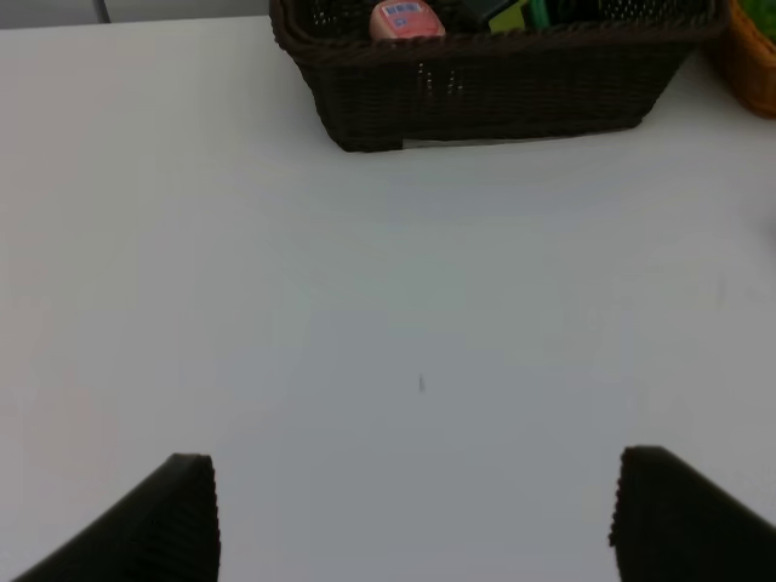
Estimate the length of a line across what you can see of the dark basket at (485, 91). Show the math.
True size ≈ 25.5 cm
Opposite edges: (302, 76), (673, 76)
Apparent size = 673 - 302 = 371 px
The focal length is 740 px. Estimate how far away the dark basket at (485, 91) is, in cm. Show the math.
Depth = focal length × true size / apparent size = 740 × 25.5 / 371 = 50.9 cm
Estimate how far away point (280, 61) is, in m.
0.610
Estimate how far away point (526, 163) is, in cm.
54.3
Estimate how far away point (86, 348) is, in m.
0.446
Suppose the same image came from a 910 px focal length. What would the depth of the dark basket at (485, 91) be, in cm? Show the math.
Depth = focal length × true size / apparent size = 910 × 25.5 / 371 = 62.5 cm
